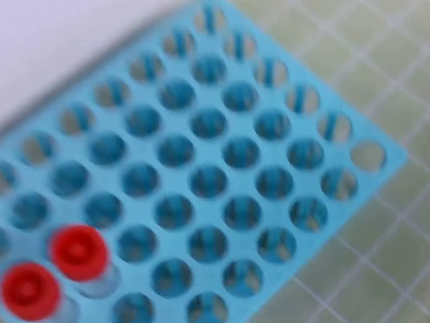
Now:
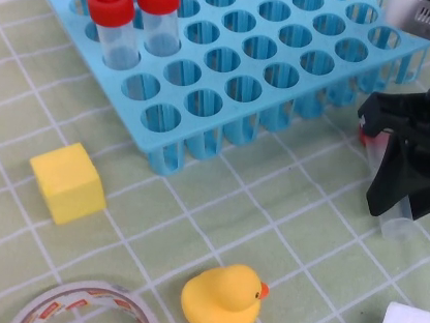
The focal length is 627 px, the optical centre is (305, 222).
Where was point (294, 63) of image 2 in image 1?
[252, 258]
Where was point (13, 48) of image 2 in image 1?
out of view
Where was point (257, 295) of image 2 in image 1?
out of view
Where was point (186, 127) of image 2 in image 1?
out of view
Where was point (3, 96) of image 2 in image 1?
out of view
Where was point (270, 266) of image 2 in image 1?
out of view
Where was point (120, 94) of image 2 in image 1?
out of view
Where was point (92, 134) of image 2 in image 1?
out of view
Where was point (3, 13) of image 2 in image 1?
out of view
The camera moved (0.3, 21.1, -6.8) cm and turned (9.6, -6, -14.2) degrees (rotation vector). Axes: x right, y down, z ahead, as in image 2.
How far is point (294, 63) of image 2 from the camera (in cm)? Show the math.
Same point in image 1: (252, 258)
Lens distortion: small
Without the rotation = (252, 258) rotated by (-9.6, 6, 14.2) degrees = (296, 358)
Shift in y = 358 - 63 = 295 px
Pixels from centre = 358 - 222 = 136 px
Depth = (focal length * move down - pixels from centre * move ahead) / shift = (627 * 21.1 - 136 * (-6.8)) / 295 = (13229.7 - (-924.8)) / 295 = 14154.5 / 295 = 48.0 cm
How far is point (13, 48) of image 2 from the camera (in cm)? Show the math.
Same point in image 1: out of view, so can't triangulate
Depth by eye ~ 52.9 cm
